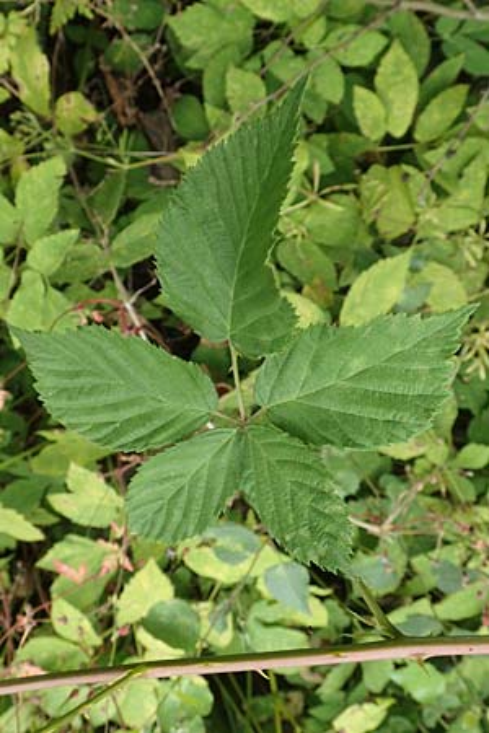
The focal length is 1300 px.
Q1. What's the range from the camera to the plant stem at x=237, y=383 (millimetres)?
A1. around 421 mm

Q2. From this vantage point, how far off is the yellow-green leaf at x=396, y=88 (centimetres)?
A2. around 64.0 cm

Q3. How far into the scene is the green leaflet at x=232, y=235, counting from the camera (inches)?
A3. around 16.0 in

